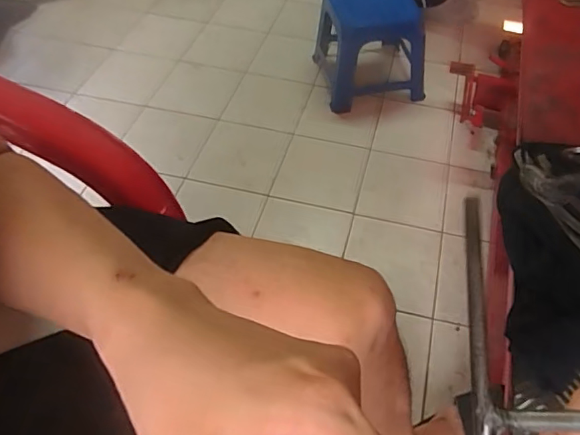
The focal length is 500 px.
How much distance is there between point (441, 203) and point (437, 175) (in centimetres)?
8.5

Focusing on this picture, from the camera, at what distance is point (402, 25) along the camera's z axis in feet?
3.635

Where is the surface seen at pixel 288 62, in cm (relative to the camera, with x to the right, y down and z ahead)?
(0.0, -44.3, 137.3)

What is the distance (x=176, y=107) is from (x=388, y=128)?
0.547 meters

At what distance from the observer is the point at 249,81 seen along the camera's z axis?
53.20 inches

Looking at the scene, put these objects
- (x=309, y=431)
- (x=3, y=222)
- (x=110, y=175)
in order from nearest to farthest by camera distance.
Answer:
(x=309, y=431), (x=3, y=222), (x=110, y=175)

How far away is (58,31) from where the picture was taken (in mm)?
1447

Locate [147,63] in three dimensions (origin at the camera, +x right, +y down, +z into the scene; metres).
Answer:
(-0.382, -0.431, 1.385)

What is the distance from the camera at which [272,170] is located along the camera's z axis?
3.867ft

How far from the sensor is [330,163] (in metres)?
1.188

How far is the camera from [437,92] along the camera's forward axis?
1276 mm

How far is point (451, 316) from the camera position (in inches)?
37.87

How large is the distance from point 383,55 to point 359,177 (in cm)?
44.0

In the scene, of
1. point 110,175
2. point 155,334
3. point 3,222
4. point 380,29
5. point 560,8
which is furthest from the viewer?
point 380,29

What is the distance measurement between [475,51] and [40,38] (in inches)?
48.97

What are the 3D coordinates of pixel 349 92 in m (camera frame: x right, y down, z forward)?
(0.159, -0.331, 1.257)

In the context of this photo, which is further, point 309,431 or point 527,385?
point 527,385

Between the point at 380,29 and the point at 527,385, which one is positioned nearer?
the point at 527,385

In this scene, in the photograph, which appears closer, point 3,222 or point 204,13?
point 3,222

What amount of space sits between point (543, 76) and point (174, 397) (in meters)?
0.671

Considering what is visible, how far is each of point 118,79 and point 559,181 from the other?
1.223m

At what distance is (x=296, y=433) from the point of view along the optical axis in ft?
0.650

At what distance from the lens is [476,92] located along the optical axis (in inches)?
47.49
